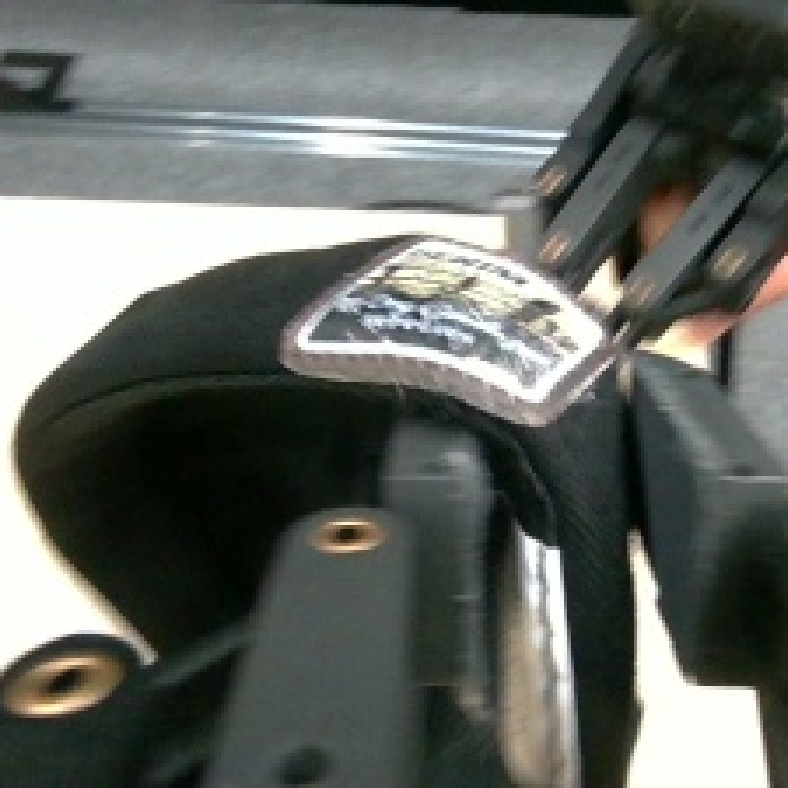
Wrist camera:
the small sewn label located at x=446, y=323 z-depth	90 mm
